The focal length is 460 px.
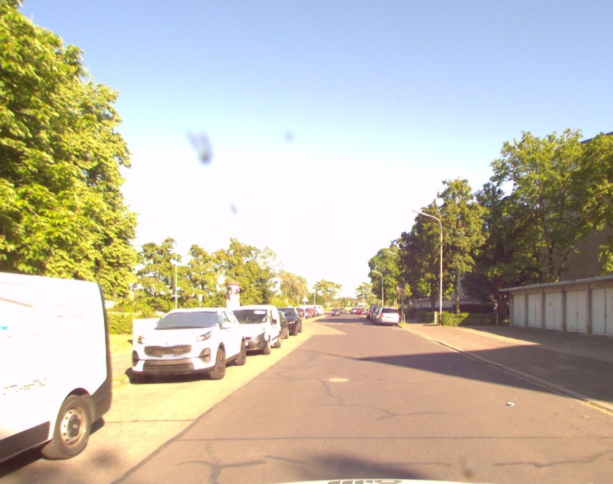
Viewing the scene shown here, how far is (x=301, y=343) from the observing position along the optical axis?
19908 millimetres

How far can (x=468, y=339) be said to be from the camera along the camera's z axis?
847 inches

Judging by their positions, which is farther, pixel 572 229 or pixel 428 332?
pixel 572 229

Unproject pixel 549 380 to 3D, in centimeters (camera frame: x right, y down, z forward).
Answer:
(518, 288, 902)

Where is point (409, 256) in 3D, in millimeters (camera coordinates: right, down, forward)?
(9307, 1254, 40504)

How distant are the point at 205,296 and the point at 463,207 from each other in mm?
31029

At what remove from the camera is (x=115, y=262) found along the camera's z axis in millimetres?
26476

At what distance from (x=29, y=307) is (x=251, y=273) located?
5520 cm

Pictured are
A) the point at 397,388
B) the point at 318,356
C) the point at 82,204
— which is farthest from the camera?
the point at 318,356

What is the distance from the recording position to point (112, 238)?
1042 inches

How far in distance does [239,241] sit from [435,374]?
164 ft

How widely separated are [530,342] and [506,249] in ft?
88.5

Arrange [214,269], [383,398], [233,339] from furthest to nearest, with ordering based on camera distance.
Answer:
[214,269]
[233,339]
[383,398]

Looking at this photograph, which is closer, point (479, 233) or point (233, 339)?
point (233, 339)

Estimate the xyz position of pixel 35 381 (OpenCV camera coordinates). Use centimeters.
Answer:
(-252, 132, 453)

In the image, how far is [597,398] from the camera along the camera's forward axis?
23.5 ft

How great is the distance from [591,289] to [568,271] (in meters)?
15.7

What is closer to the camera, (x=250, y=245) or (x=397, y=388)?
(x=397, y=388)

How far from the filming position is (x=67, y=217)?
10.8 meters

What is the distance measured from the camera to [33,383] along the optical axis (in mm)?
4504

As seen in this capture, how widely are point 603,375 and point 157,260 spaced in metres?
48.7

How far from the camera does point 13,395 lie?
426 cm

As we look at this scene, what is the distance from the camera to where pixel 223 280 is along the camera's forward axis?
5819 centimetres
